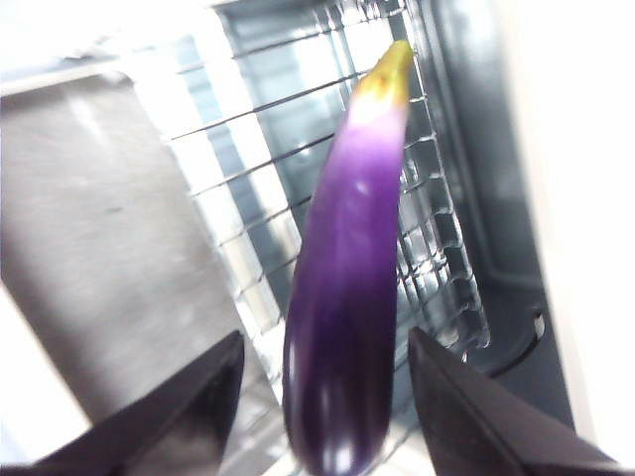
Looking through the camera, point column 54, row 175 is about 21.4 cm away.
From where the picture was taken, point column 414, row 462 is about 25.0 cm away.
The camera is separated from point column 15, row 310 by 20.8 cm.
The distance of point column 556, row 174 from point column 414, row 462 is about 19.0 cm.
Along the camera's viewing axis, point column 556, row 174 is 12.5 cm out.
